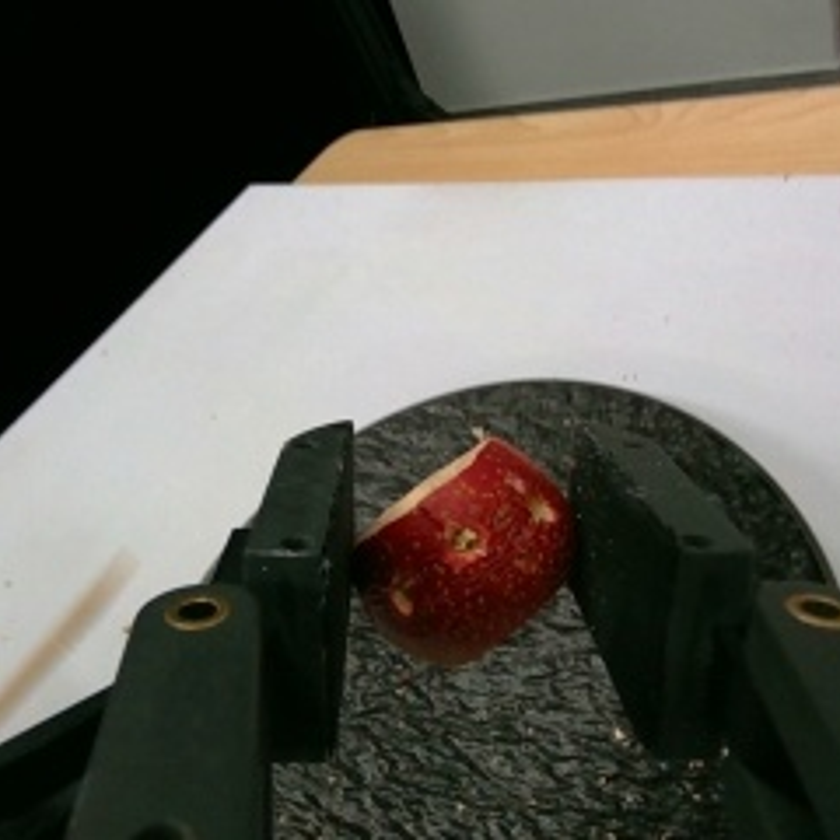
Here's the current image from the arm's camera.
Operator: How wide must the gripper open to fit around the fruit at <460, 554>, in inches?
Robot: Close to 1.1 inches.
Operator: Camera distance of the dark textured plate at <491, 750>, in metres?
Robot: The dark textured plate at <491, 750> sits about 0.203 metres away.
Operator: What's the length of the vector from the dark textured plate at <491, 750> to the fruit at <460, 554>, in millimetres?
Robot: 137 millimetres or so.
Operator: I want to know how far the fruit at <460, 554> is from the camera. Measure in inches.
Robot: I'd say 3.5 inches.
